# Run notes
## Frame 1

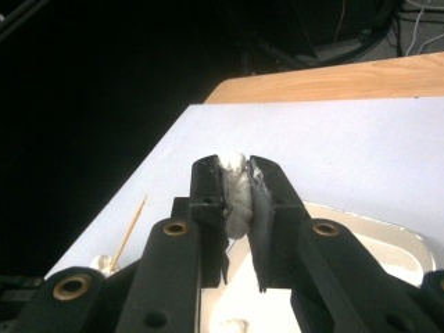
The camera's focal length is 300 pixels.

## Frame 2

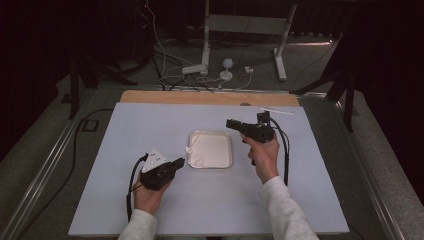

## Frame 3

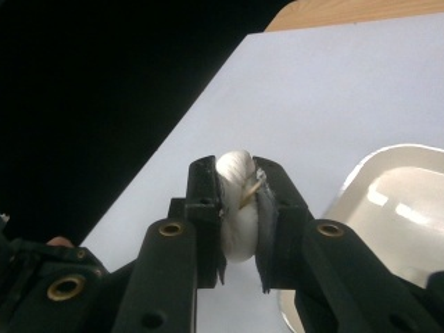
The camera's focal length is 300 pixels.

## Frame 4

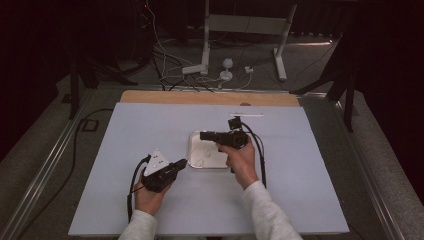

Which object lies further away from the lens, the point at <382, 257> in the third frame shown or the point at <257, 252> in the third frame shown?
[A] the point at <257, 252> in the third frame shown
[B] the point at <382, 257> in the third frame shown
[B] the point at <382, 257> in the third frame shown
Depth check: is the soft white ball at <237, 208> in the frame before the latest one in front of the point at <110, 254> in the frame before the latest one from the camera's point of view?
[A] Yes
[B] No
[A] Yes
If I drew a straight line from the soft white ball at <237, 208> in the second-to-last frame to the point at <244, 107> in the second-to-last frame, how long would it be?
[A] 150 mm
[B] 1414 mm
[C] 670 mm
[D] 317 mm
[D] 317 mm
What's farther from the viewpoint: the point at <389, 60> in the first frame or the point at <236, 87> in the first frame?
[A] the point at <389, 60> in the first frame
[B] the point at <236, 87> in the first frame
[B] the point at <236, 87> in the first frame
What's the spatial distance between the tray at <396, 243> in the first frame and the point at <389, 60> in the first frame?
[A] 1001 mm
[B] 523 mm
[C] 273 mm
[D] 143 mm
[C] 273 mm
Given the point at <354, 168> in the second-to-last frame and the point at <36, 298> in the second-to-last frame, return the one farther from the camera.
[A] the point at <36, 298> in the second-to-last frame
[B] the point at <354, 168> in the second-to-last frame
[B] the point at <354, 168> in the second-to-last frame
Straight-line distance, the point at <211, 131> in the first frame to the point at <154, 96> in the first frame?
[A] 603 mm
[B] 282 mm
[A] 603 mm
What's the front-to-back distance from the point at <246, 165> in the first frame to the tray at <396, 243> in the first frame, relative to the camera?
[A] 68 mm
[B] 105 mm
[B] 105 mm
